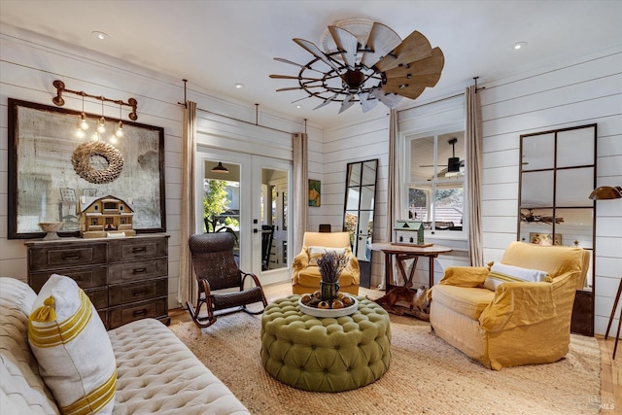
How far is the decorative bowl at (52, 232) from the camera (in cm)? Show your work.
Edge pixels: (38, 224), (62, 224)
Actual size: about 21.9 cm
Apparent size = 62 - 38 = 24 px
Focal length: about 310 px
Distance = focal length * actual size / apparent size = 310 * 21.9 / 24 = 282.9 cm
